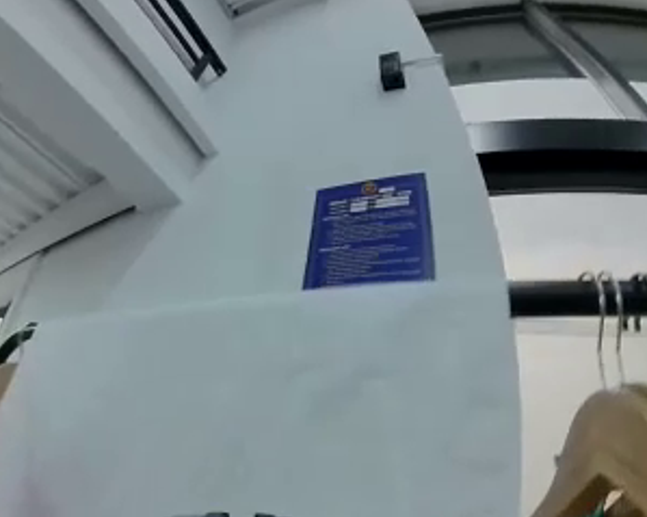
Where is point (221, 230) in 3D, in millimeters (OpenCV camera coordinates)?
(-324, -100, 1050)

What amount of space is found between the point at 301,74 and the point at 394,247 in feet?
3.955

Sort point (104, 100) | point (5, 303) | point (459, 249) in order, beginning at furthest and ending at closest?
1. point (5, 303)
2. point (104, 100)
3. point (459, 249)

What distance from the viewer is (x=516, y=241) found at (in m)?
1.122

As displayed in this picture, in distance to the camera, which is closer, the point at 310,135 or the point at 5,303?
the point at 310,135

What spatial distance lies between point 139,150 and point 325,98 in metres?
0.737

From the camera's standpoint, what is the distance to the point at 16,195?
5.077 feet

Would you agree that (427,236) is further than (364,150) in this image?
No

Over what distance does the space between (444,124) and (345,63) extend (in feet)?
2.376

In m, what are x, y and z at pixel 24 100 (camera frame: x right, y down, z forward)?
(-0.991, -0.651, 0.878)

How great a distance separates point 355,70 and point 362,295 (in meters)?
1.457

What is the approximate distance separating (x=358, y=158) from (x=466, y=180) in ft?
1.055

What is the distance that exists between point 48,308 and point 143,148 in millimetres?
937

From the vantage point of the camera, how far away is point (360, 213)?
0.874 meters

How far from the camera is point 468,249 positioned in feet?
2.349

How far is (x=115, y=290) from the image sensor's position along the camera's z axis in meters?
1.098

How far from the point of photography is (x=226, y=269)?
3.047 ft

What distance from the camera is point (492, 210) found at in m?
0.766

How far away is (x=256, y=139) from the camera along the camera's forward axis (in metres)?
1.333

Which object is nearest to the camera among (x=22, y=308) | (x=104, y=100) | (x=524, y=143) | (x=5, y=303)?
(x=104, y=100)

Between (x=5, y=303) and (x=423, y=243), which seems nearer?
(x=423, y=243)

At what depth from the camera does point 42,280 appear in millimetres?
1476

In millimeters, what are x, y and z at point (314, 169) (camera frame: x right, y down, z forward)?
(-23, -277, 1057)
